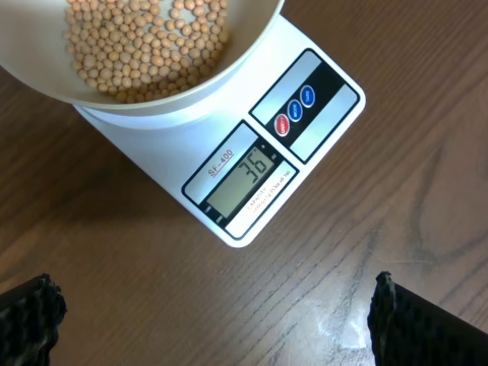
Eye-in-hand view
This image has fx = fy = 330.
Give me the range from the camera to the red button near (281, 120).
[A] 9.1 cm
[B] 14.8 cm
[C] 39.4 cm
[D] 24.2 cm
D

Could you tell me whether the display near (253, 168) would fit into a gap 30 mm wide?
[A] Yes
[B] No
A

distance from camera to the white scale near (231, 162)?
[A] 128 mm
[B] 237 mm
B

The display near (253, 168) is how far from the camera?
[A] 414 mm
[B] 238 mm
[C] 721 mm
B

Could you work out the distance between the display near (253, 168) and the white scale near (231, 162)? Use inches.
0.7 in

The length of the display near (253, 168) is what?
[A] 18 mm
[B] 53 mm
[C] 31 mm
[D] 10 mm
B

